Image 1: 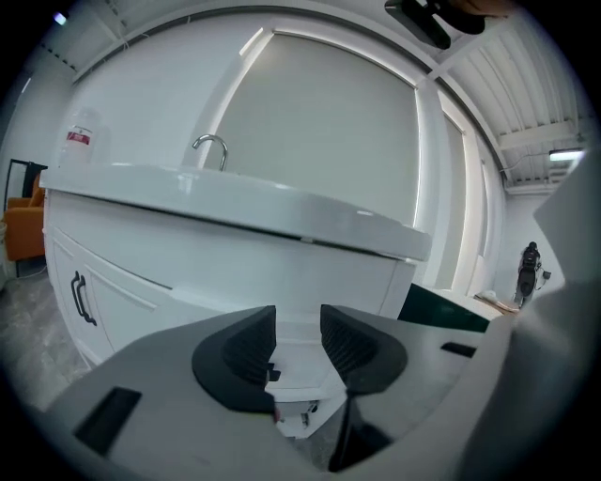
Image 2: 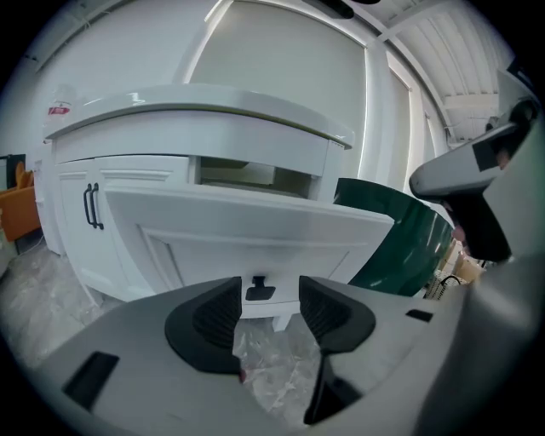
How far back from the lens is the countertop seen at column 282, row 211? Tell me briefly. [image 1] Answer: About 0.134 m.
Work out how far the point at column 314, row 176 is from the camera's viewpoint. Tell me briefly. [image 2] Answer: Depth: 0.297 m.
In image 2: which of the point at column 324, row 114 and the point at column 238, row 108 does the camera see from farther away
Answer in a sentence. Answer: My answer is the point at column 324, row 114.
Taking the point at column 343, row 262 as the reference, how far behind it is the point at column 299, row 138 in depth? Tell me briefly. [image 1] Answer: Around 0.574 m, I think.
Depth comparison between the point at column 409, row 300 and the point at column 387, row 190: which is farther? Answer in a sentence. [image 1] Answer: That's the point at column 387, row 190.
